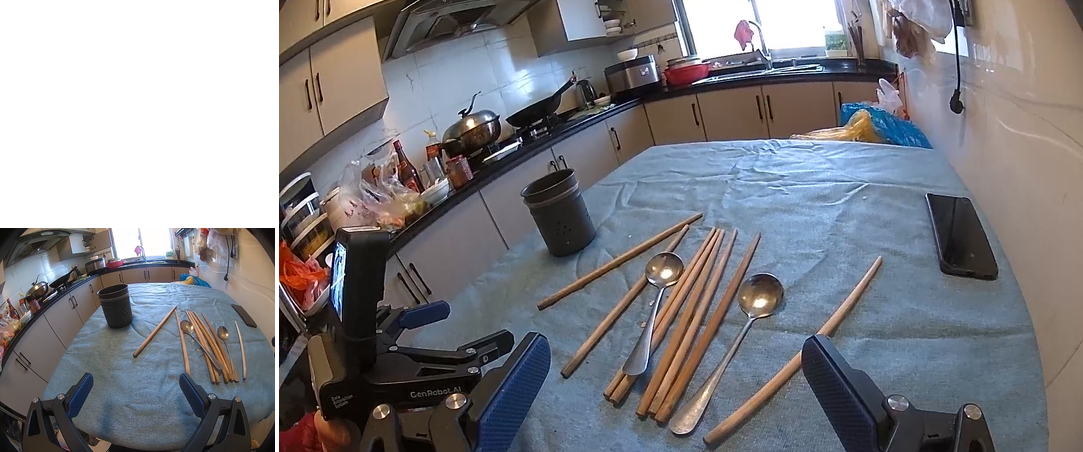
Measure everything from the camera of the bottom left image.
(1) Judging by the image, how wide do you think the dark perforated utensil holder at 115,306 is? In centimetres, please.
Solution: 7 centimetres.
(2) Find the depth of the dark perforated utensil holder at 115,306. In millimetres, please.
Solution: 235 millimetres.
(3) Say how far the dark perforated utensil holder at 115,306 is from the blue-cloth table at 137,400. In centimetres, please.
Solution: 20 centimetres.
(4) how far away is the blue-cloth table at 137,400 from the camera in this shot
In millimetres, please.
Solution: 144 millimetres.
